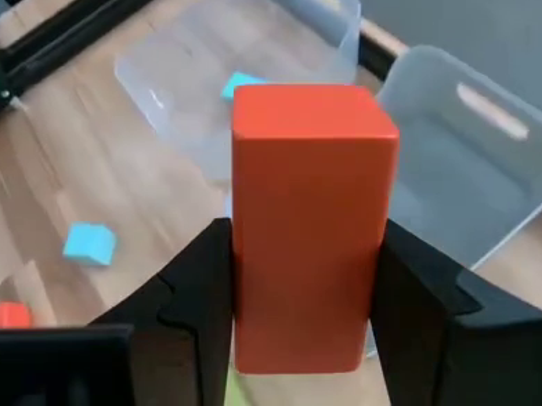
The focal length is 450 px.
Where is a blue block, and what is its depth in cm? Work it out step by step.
Position in the image: (89, 247)
Edges: (67, 241), (114, 245)
Span in pixels = √((114 - 67)² + (245 - 241)²) = 47 px
Real span ≈ 4.1 cm
Distance from the camera = focal length · real span / span in pixels = 450 · 4.1 / 47 = 39.3 cm
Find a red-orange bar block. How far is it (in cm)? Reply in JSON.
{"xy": [314, 130], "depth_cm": 8.0}
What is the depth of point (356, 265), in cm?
8.9
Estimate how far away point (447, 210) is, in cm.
35.0
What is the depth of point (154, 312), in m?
0.06
